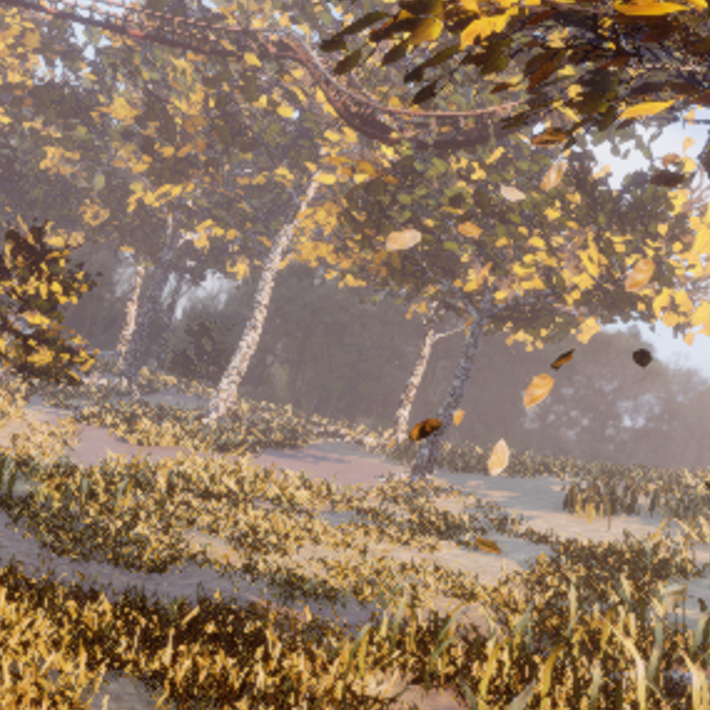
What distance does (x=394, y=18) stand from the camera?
326 inches

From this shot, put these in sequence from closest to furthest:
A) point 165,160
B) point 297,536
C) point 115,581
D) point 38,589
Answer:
1. point 38,589
2. point 115,581
3. point 297,536
4. point 165,160

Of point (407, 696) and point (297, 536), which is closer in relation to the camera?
point (407, 696)

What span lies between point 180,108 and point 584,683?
153ft

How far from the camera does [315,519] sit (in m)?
21.2

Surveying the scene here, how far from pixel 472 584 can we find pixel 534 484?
2412 centimetres

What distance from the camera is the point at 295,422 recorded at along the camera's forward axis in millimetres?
52489

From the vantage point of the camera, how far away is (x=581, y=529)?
25397 mm

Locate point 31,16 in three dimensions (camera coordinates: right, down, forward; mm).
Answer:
(-31367, -32604, 73670)

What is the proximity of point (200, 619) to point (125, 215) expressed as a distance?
68875 millimetres

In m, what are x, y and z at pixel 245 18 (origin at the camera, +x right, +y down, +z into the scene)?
(-6.94, -19.89, 48.28)

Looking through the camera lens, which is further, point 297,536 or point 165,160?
point 165,160

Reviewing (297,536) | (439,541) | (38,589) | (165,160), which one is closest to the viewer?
(38,589)

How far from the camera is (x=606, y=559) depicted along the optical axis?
755 inches

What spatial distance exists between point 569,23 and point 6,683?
7591 millimetres

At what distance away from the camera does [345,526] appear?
67.5 feet

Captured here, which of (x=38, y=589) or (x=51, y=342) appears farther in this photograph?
(x=51, y=342)

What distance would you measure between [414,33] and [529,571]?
39.1ft

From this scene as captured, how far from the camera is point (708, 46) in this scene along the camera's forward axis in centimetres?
731

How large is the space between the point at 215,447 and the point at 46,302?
41.7ft

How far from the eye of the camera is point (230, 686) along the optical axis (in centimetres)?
760

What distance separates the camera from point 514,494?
33.5 meters

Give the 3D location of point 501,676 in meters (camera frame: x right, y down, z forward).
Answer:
(1.59, 3.73, 9.58)
